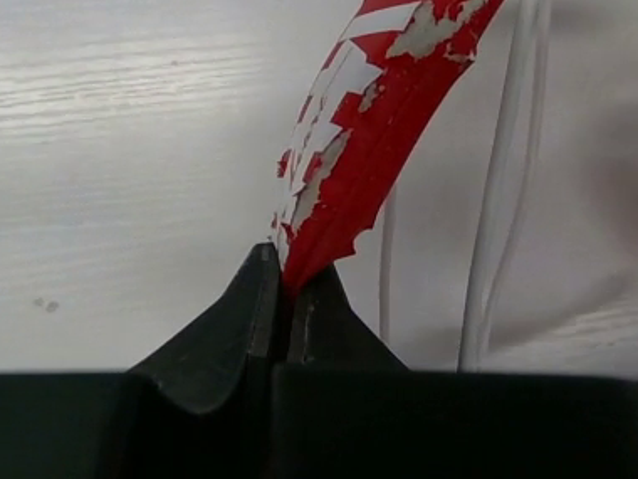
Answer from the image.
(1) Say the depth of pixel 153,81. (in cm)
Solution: Roughly 23.4 cm.
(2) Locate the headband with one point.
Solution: 375,91
